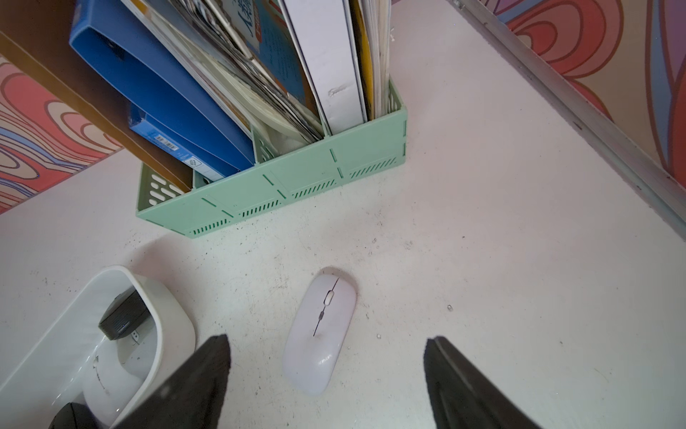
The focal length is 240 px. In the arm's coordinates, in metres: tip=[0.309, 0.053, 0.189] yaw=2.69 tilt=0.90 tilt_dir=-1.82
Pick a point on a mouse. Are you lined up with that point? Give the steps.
Mouse: pixel (318, 333)
Spot straight below the gripper: (374, 336)
Gap right in the image ~ -0.056 m
Gap up in the image ~ 0.003 m
Image right, in the arm's axes = (cos(yaw), sin(yaw)) = (cos(2.69), sin(2.69)) = (-0.900, 0.436)
Image up, in the arm's axes = (-sin(yaw), cos(yaw)) = (-0.436, -0.900)
Move = gap right * image right + gap up * image up = -0.056 * (-0.900, 0.436) + 0.003 * (-0.436, -0.900) = (0.049, -0.027) m
Goal = tip + move = (0.309, 0.053) + (0.049, -0.027) = (0.358, 0.026) m
Distance to move = sqrt(0.049**2 + (-0.027)**2) = 0.056 m
Lined up (within 0.02 m)? 0.056 >= 0.02, so no
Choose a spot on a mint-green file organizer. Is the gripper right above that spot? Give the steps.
Mint-green file organizer: pixel (353, 154)
Spot straight below the gripper: (374, 336)
Gap right in the image ~ -0.007 m
Gap up in the image ~ 0.178 m
Image right, in the arm's axes = (cos(yaw), sin(yaw)) = (cos(2.69), sin(2.69)) = (-0.900, 0.436)
Image up, in the arm's axes = (-sin(yaw), cos(yaw)) = (-0.436, -0.900)
Move = gap right * image right + gap up * image up = -0.007 * (-0.900, 0.436) + 0.178 * (-0.436, -0.900) = (-0.071, -0.163) m
Goal = tip + move = (0.309, 0.053) + (-0.071, -0.163) = (0.238, -0.110) m
Distance to move = sqrt((-0.071)**2 + (-0.163)**2) = 0.178 m
Lined up (within 0.02 m)? 0.178 >= 0.02, so no
